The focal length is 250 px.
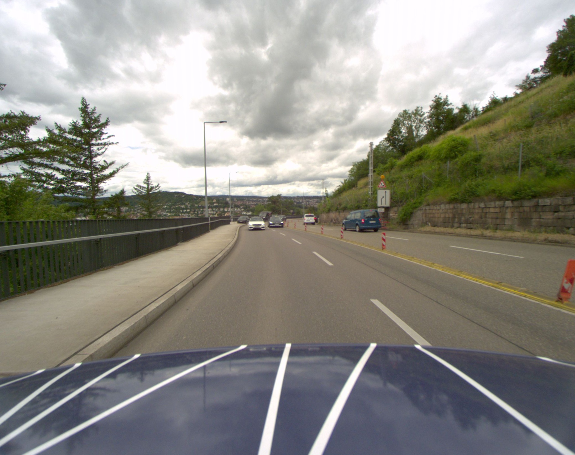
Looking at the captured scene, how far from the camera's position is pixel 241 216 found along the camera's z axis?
5782 cm

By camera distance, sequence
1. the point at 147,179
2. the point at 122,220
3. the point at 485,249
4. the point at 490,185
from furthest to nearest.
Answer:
the point at 147,179
the point at 122,220
the point at 490,185
the point at 485,249

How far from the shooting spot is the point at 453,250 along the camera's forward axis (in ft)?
34.9

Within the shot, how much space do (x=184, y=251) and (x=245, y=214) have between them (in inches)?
1986

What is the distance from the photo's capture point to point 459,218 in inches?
582

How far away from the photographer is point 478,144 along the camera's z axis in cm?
1836

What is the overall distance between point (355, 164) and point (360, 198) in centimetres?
2498

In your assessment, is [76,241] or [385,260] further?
[385,260]

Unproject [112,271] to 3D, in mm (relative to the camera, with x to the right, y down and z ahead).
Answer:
(-4818, 1188, 7028)

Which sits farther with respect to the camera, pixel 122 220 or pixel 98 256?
pixel 122 220

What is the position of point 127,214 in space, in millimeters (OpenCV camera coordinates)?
(-14116, -1142, 22232)

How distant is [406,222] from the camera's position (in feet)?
65.9

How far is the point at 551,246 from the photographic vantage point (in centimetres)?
963

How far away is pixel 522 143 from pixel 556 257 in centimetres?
927

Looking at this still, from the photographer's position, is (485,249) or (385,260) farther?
(485,249)

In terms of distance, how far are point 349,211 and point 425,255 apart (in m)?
20.7

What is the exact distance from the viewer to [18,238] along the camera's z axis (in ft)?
14.9

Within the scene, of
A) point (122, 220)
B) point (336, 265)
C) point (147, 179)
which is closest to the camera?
point (336, 265)

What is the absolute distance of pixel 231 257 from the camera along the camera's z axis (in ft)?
34.6

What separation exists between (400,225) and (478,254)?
38.4ft

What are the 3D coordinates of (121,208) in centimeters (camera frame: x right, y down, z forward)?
(-1354, -160, 2062)

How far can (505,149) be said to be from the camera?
47.9 ft

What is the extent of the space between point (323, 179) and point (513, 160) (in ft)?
132
